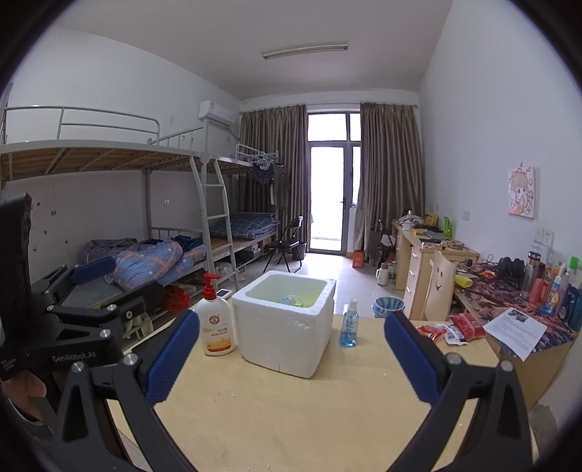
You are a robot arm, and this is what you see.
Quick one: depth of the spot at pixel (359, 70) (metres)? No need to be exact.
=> 2.52 metres.
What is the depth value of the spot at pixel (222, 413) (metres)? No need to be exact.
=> 0.30 metres.
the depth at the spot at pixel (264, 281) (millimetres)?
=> 513 millimetres.
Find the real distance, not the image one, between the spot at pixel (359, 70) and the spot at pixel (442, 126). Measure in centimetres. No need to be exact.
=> 158 centimetres.
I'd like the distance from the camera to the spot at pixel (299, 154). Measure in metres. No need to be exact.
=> 3.70 metres.
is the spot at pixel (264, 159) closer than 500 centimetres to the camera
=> Yes.
